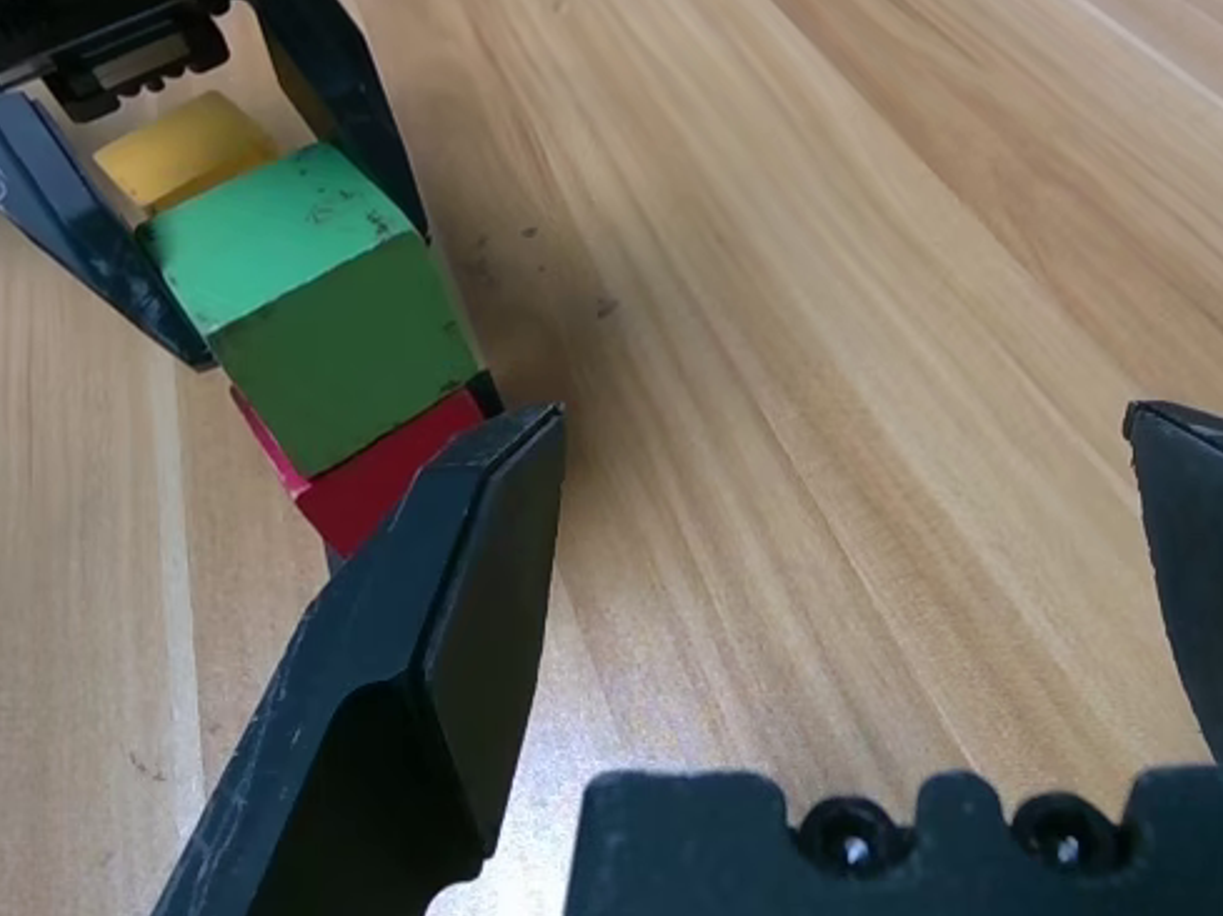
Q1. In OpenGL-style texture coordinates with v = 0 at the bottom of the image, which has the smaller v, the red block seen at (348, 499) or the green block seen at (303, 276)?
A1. the red block

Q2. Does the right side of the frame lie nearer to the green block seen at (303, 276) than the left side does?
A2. no

